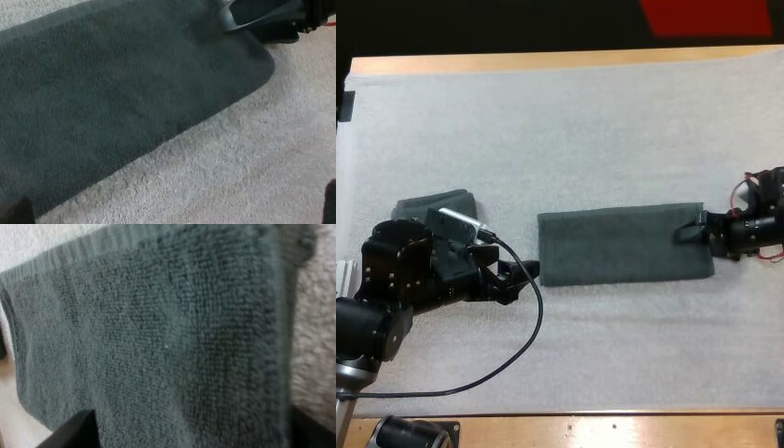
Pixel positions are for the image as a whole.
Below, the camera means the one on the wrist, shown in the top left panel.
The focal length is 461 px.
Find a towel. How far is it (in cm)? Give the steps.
Location: (94, 99)
Opposite edges: (66, 9), (141, 155)
Apparent size = sqrt((141 - 66)**2 + (155 - 9)**2) = 164 px
True size ~ 14.3 cm
Distance = focal length * true size / apparent size = 461 * 14.3 / 164 = 40.2 cm
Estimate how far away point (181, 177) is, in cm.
38.8
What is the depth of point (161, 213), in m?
0.37
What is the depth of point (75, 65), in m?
0.39
